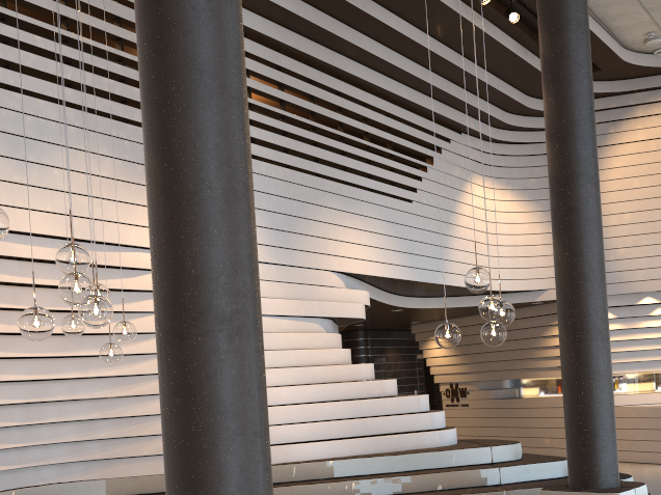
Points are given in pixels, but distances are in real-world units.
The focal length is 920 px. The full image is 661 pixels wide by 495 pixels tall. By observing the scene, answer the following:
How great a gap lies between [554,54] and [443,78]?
18.3 ft

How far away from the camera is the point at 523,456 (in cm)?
925

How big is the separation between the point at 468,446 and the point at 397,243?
146 inches

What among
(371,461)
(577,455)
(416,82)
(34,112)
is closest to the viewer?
(577,455)

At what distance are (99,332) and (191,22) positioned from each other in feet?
16.1

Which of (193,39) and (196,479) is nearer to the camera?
(196,479)

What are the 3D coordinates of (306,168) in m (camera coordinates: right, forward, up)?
(-0.27, 10.23, 0.85)

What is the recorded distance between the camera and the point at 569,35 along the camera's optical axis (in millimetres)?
7087

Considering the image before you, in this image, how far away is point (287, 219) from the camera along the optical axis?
32.1ft

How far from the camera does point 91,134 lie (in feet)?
24.9

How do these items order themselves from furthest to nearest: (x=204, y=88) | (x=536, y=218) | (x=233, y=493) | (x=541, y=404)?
(x=541, y=404) > (x=536, y=218) > (x=204, y=88) > (x=233, y=493)

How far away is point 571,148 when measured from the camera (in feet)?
22.9

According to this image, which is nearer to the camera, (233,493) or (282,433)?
(233,493)

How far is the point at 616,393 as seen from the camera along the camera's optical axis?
1528cm

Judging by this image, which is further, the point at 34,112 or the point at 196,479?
the point at 34,112

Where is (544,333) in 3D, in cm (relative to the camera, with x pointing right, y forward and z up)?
(370, 1582, -149)

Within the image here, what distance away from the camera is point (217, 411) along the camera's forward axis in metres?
3.02

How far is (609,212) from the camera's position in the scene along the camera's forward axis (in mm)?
14550

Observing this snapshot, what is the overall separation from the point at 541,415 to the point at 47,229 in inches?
447

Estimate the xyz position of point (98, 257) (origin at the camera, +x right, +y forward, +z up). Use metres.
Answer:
(-1.88, 7.50, -0.09)

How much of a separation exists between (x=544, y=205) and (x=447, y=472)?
752 cm

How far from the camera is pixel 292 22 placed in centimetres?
1000

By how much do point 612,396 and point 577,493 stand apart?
783 mm
